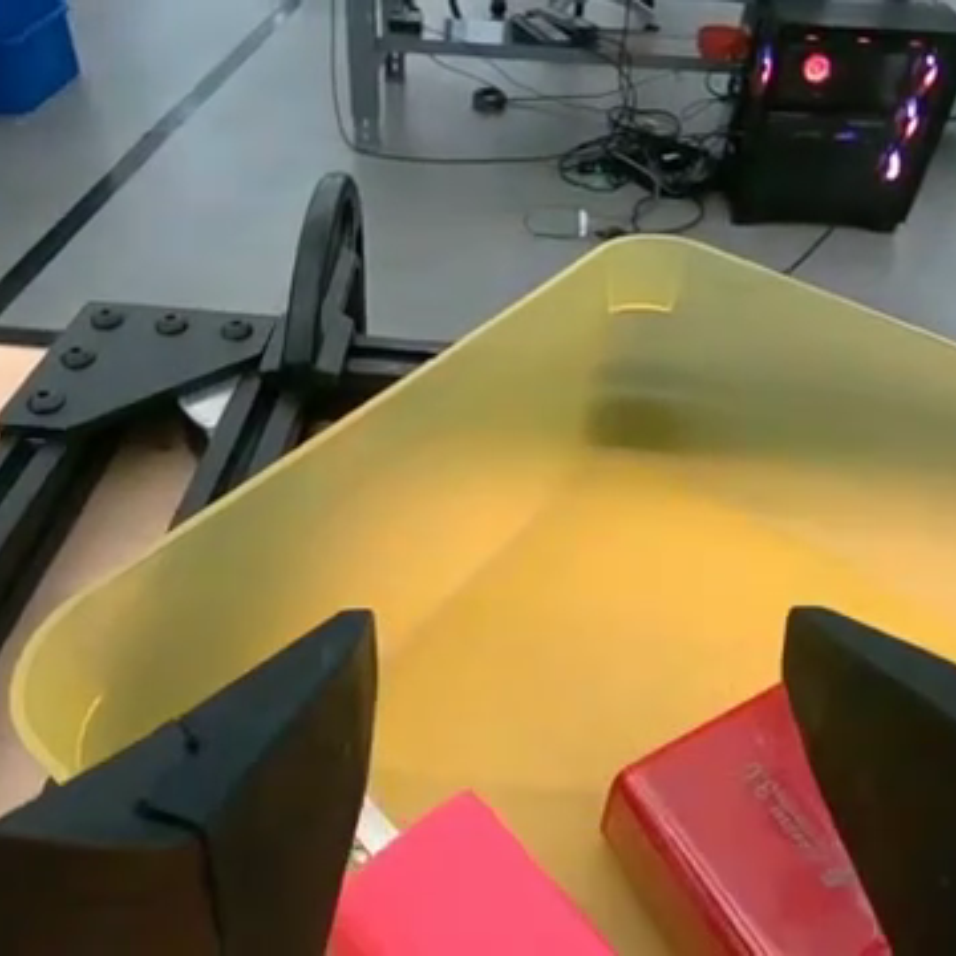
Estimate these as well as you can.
**Question:** Moving the paler block located at column 458, row 890 only sideways to close the gap with the brick located at column 744, row 829, does it go right or left?
**Answer:** Right

**Question:** If a robot told to pick up whichever of the paler block located at column 458, row 890 or the brick located at column 744, row 829 is on the right grabbed the wrong one, which did it grab?
**Answer:** The paler block

**Question:** Compared with the spot now at the image centre, does the yellow tray located at column 917, row 505 slip out of the picture later or earlier when the camera turns right?
**Answer:** Later

**Question:** Is the claim 'the yellow tray located at column 917, row 505 is not on the right side of the photo' correct?
**Answer:** No

